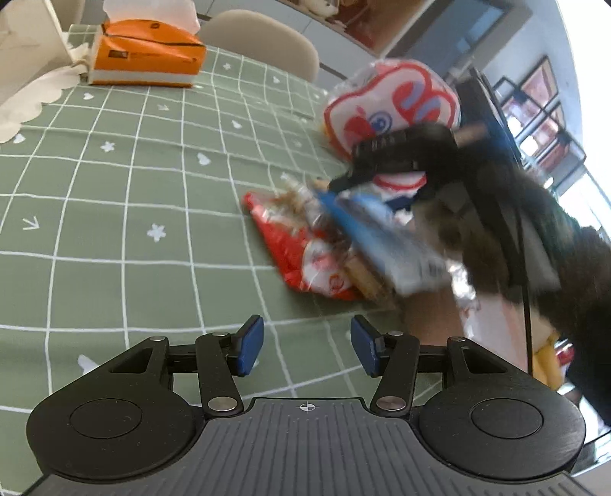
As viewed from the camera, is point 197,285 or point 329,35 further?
point 329,35

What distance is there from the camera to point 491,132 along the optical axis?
0.573 ft

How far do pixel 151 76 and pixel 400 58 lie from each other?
3113mm

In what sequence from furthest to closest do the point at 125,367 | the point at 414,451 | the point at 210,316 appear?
the point at 210,316
the point at 125,367
the point at 414,451

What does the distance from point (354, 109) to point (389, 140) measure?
0.210m

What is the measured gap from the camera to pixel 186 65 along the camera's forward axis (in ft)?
0.974

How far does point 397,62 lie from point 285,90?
0.219 meters

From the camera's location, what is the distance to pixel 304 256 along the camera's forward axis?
23.7 centimetres

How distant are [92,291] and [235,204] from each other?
148mm

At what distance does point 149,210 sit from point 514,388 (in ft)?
0.765

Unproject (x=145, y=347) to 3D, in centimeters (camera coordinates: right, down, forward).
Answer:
(-5.5, 3.3, 8.2)

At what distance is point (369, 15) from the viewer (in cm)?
112.6

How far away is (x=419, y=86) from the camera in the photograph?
35.7cm

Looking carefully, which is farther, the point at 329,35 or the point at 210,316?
the point at 329,35

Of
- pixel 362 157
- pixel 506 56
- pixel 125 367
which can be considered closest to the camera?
pixel 125 367

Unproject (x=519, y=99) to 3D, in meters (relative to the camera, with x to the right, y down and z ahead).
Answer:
(1.790, -1.286, 1.635)

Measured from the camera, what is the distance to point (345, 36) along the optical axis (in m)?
1.048

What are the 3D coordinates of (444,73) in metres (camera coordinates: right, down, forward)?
(1.256, -1.625, 2.011)

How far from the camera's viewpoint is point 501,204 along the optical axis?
18.7cm

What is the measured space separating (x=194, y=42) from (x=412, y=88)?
32.0cm

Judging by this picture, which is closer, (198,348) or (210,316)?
(198,348)

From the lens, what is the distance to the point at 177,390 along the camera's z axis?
134mm

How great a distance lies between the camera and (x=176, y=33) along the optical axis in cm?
26.4
